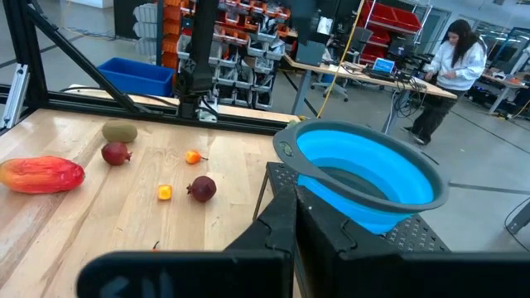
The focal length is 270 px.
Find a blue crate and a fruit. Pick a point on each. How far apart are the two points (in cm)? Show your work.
Blue crate: at (137, 77), depth: about 225.6 cm
Fruit: at (46, 174), depth: about 43.3 cm
Offset across the image: about 99.2 cm
Depth offset = 225.6 - 43.3 = 182.3 cm
Straight-line distance = sqrt(offset across the image^2 + depth offset^2) = sqrt(99.2^2 + 182.3^2) = 207.5 cm
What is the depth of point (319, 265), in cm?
7.1
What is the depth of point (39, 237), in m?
0.382
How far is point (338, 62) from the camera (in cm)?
266.1
